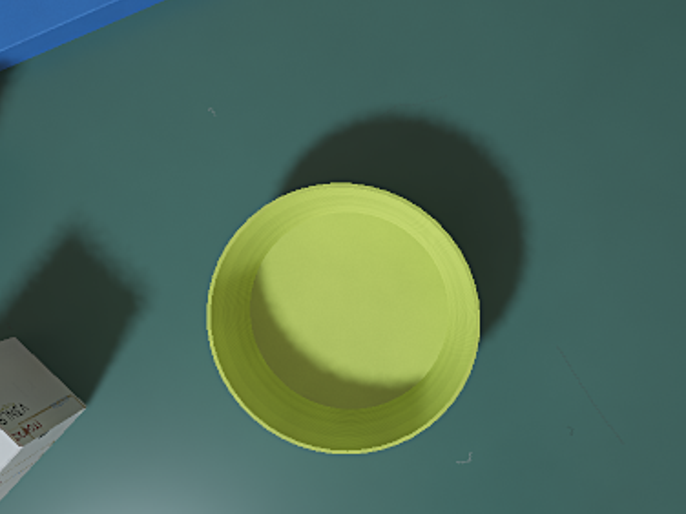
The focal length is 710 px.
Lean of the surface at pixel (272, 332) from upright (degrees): 90 degrees
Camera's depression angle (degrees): 81 degrees
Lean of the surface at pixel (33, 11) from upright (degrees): 90 degrees
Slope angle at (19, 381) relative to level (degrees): 90 degrees
